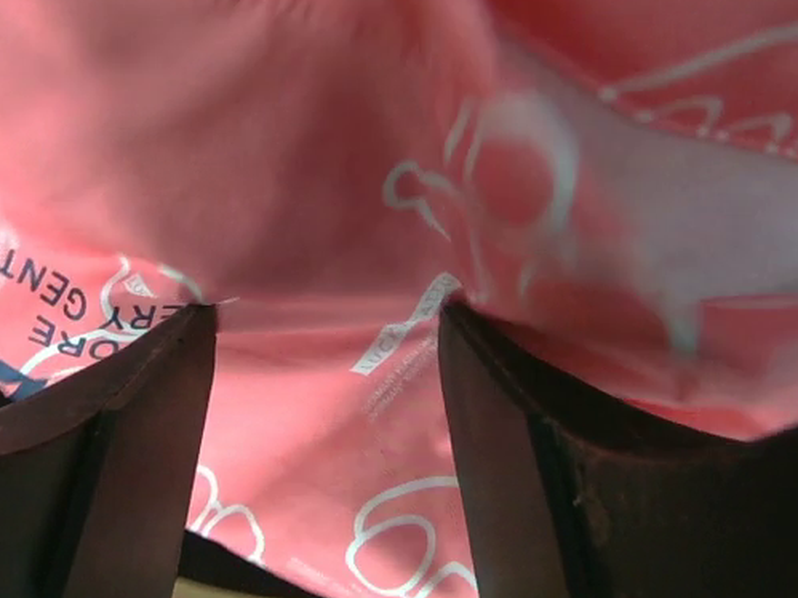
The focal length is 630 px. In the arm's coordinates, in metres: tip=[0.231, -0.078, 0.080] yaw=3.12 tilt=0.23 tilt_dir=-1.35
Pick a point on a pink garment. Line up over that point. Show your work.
Pink garment: pixel (315, 91)
Going straight down, the gripper lands at: (324, 314)
Offset right in the picture ≈ -0.002 m
Offset up in the picture ≈ 0.053 m
Picture right, in the arm's axes = (cos(yaw), sin(yaw)) = (cos(3.12), sin(3.12)) = (-1.000, 0.022)
Picture up, in the arm's axes = (-sin(yaw), cos(yaw)) = (-0.022, -1.000)
Move = offset right × picture right + offset up × picture up = -0.002 × (-1.000, 0.022) + 0.053 × (-0.022, -1.000) = (0.001, -0.053) m
Goal = tip + move = (0.231, -0.078) + (0.001, -0.053) = (0.232, -0.131) m
Distance to move = √(0.001² + (-0.053)²) = 0.053 m
Lined up to begin with (within 0.02 m)? 0.053 ≥ 0.02, so no
